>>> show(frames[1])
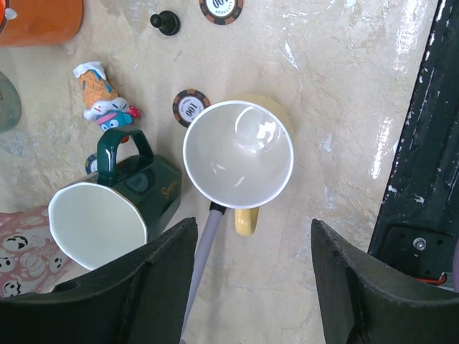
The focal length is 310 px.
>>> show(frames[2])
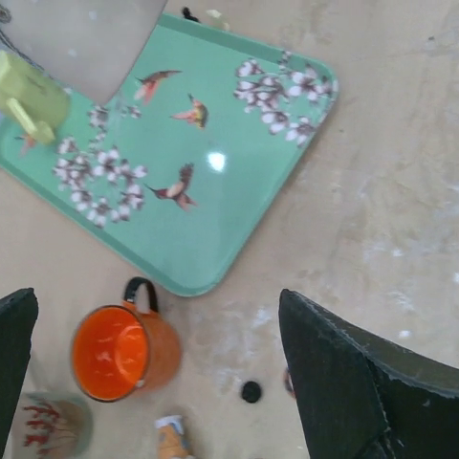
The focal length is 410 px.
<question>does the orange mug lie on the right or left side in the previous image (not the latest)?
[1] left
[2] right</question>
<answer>[1]</answer>
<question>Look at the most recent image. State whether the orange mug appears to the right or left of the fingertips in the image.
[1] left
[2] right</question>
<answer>[1]</answer>
